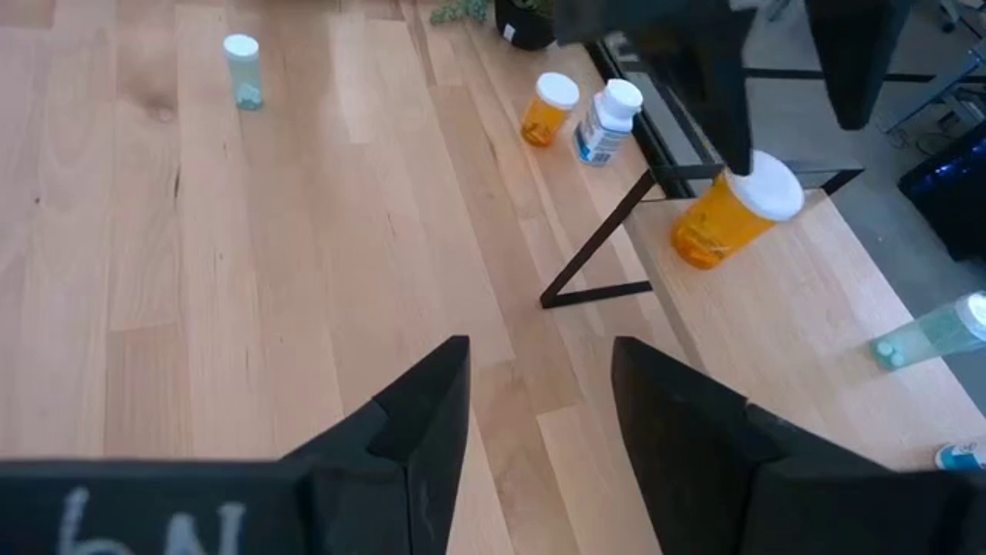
After a quarter turn clockwise of the image, which of the orange bottle near <751, 201> or the white cap near <556, 87> lies closer to the right edge?
the white cap
Plotting raw top-origin pixel (x, y) centers on a standard y-up chart, which point sits nearer the chart's bottom, the white cap near <556, 87> or the orange bottle near <751, 201>?
the white cap
Would pushing the white cap near <556, 87> to the left, as seen from the camera, move it toward the orange bottle near <751, 201>?
no
For the shortest reach from an image edge to the orange bottle near <751, 201>, should the arm enter from the right or left edge?
right
Counting everything to the gripper's left as seen by the camera, is the white cap near <556, 87> one of the things counted?
no
